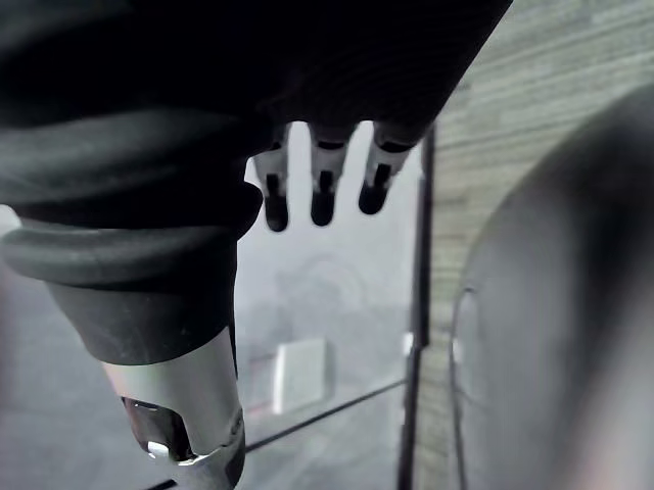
**Is pixel (617, 167) farther from the camera than pixel (66, 359), or is it the other way around?**
It would be pixel (66, 359).

**Roughly how much farther back than pixel (444, 102) is pixel (261, 435)?**
Estimated 27.6 cm.

**Check: pixel (184, 462) nearer than 4.7 cm to camera? True or false?**
False.

**camera to pixel (594, 291) distance pls**
13.2 cm or so.

**Estimate the camera's range to pixel (280, 101).**
Somewhere near 5.9 cm.

**Tell me how far it is between pixel (261, 435) and pixel (66, 359).**
It's about 22.2 cm.

